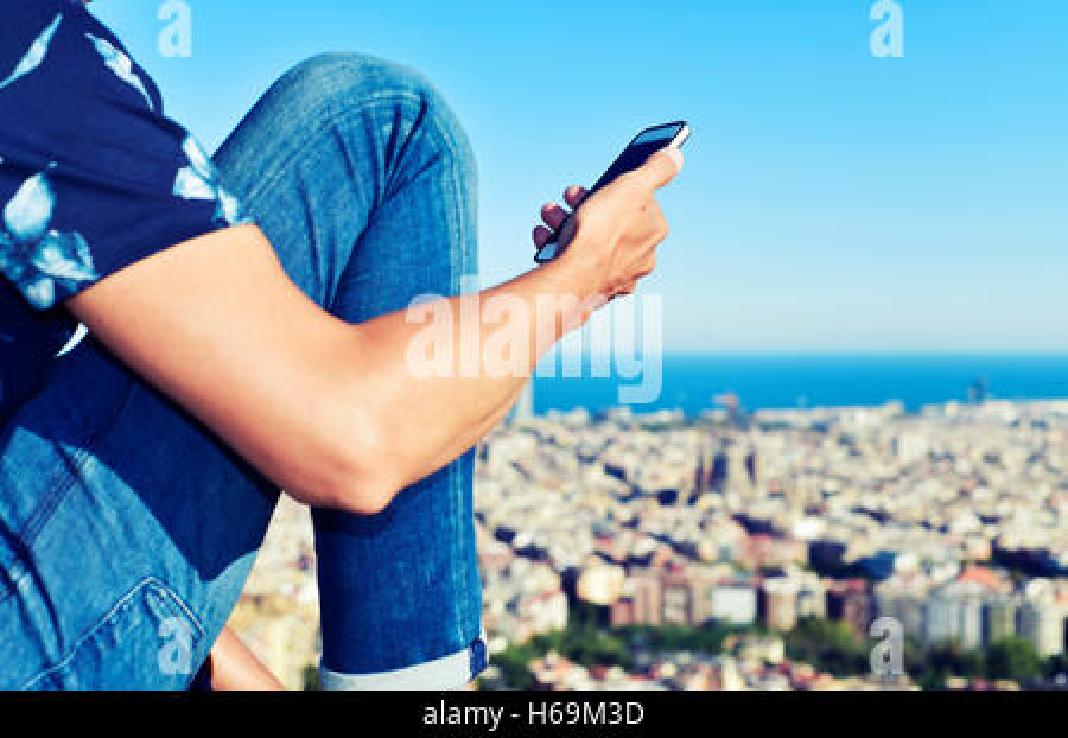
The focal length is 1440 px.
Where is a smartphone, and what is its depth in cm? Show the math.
Position in the image: (627, 164)
Opposite edges: (535, 259), (684, 122)
Span in the image = √((684 − 535)² + (259 − 122)²) = 202 px
Real span ≈ 13.0 cm
Distance from the camera = focal length × real span ÷ span in the image = 1440 × 13.0 ÷ 202 = 92.7 cm
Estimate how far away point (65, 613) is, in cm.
71.9
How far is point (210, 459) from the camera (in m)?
0.751
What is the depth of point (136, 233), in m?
0.643
